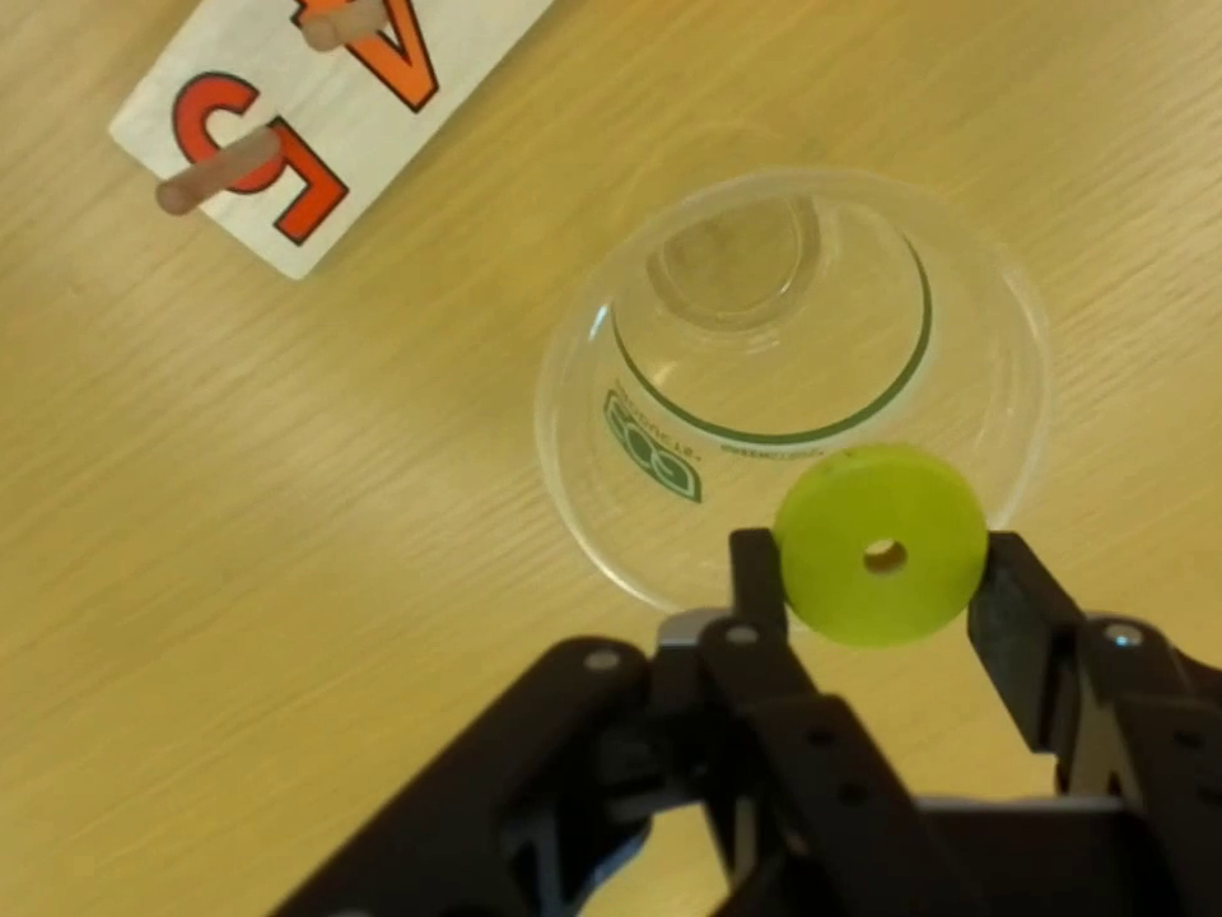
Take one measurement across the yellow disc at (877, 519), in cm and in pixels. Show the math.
Real size ≈ 3.6 cm
Endpoints: (864, 446), (901, 642)
Apparent size = √((901 - 864)² + (642 - 446)²) = 199 px
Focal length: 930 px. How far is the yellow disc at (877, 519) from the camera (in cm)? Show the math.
Depth = focal length × real size / apparent size = 930 × 3.6 / 199 = 16.8 cm
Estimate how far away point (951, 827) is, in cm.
9.3
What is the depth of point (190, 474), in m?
0.28
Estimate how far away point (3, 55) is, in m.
0.22
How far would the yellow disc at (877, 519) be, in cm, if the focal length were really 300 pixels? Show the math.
Depth = focal length × real size / apparent size = 300 × 3.6 / 199 = 5.4 cm
